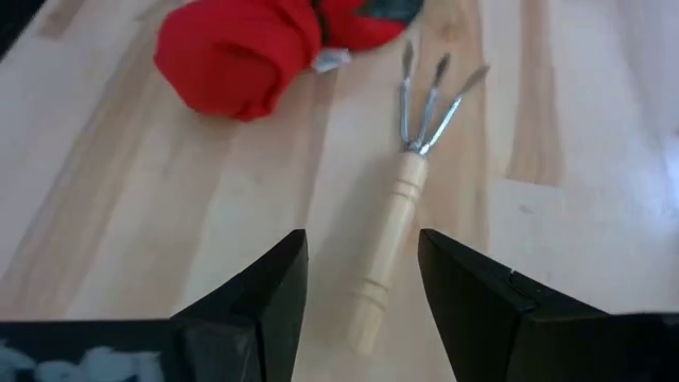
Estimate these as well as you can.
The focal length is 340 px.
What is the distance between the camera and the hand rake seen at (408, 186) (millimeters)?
161
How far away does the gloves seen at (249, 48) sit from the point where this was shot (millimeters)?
141
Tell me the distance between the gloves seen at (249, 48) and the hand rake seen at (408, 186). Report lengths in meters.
0.091
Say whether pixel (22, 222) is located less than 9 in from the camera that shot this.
yes
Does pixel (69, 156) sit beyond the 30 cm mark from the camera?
no
